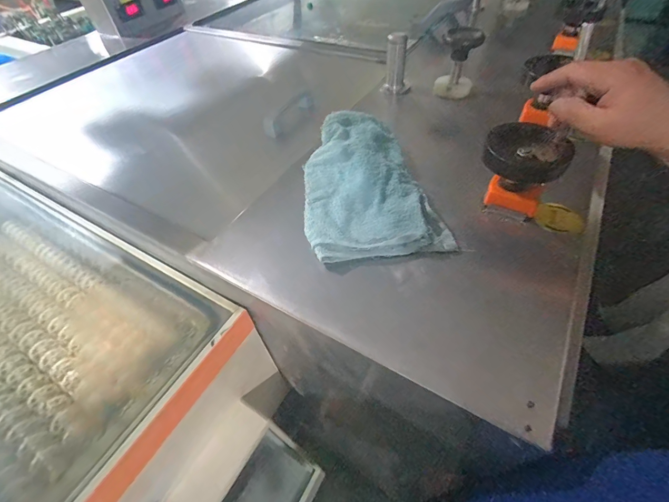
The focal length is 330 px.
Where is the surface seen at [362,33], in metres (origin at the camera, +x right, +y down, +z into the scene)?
(0.108, -0.858, 1.279)

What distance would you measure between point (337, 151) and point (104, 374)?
1.733ft

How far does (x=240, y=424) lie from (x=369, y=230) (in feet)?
1.19

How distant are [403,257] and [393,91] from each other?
1.513 ft

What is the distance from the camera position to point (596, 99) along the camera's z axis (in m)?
0.33

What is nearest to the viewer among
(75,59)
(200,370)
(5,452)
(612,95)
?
(612,95)

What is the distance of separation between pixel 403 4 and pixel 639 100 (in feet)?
3.53

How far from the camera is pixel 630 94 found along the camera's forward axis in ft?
1.02

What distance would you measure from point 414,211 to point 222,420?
1.398 ft

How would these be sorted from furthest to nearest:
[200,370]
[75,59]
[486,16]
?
[75,59], [486,16], [200,370]

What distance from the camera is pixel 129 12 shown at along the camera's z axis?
104.7 centimetres

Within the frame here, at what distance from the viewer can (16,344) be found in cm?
59.1

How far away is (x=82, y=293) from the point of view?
648 millimetres

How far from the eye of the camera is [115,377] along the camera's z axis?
536 mm

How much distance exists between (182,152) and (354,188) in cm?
44.7

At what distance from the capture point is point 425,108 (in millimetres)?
706

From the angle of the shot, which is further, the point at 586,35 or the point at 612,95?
the point at 586,35

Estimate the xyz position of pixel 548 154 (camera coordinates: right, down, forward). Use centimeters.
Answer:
(26.0, -11.8, 40.0)

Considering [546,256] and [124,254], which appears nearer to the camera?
[546,256]

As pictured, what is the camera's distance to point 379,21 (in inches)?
47.07

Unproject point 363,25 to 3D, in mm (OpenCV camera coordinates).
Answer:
(110, -872, 1251)

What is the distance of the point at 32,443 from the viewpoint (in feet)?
1.57

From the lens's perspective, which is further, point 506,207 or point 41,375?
point 41,375
